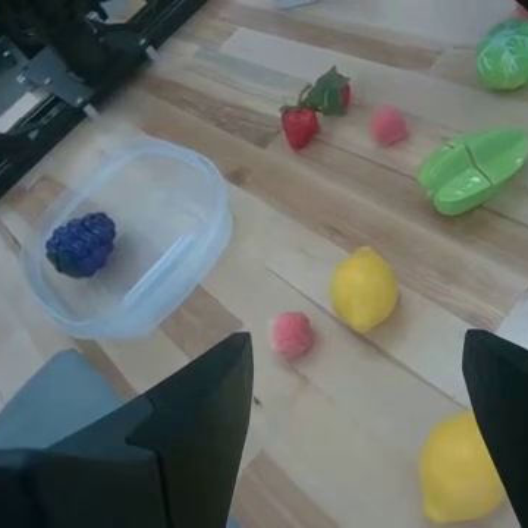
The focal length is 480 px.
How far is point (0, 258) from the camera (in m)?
0.502
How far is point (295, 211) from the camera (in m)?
0.388
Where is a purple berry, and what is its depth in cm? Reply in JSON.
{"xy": [79, 247], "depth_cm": 39.7}
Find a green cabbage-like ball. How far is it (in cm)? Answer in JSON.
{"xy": [509, 56], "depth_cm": 34.2}
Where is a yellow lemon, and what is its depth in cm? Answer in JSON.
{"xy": [363, 291], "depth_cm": 28.7}
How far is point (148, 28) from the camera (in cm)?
60.7
